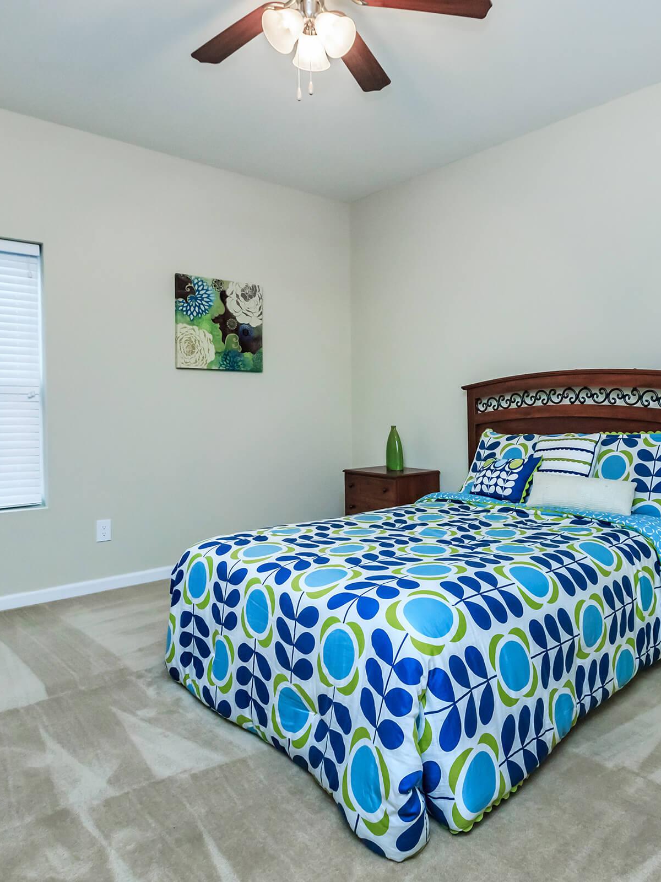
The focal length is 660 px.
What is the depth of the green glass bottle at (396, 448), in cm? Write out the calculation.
Edges: (392, 425), (395, 471)
Actual size ≈ 29.7 cm
Size in the image = √((395 - 392)² + (471 - 425)²) = 46 px
Distance = focal length × actual size / size in the image = 660 × 29.7 / 46 = 426.1 cm
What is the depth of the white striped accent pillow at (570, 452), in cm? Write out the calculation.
Edges: (534, 451), (595, 452)
Actual size ≈ 28.8 cm
Size in the image = √((595 - 534)² + (452 - 451)²) = 61 px
Distance = focal length × actual size / size in the image = 660 × 28.8 / 61 = 311.6 cm
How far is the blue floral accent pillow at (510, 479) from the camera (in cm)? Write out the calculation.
Edges: (471, 494), (541, 456)
Actual size ≈ 38.1 cm
Size in the image = √((541 - 471)² + (494 - 456)²) = 80 px
Distance = focal length × actual size / size in the image = 660 × 38.1 / 80 = 314.3 cm
